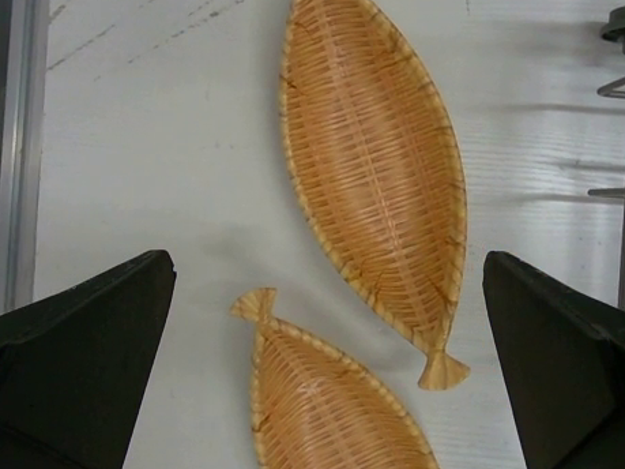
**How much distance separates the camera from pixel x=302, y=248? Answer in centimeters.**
~37.0 cm

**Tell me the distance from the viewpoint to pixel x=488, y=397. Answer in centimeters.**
~36.6 cm

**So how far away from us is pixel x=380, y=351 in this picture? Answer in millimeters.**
~370 mm

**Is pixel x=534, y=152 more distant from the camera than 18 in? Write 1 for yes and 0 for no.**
0

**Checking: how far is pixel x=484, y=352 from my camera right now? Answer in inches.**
~14.3 in

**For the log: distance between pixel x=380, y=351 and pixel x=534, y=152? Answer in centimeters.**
~17.3 cm

